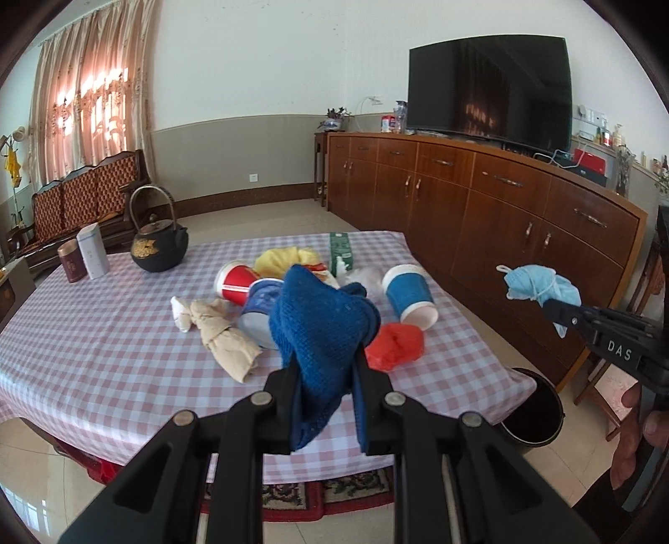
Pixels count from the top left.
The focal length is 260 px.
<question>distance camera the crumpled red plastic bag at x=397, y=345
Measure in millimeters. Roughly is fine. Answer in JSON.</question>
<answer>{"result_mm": 264}</answer>
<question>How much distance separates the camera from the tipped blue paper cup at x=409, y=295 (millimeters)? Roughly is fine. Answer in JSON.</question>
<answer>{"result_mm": 333}</answer>
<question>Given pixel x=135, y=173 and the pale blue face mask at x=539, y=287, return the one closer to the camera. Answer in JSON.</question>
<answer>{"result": "pale blue face mask at x=539, y=287"}</answer>
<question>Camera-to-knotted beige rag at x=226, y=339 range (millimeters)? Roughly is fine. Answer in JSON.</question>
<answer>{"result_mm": 284}</answer>
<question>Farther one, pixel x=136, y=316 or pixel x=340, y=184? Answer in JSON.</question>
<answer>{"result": "pixel x=340, y=184"}</answer>
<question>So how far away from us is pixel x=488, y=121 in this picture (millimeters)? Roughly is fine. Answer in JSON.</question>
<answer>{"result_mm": 946}</answer>
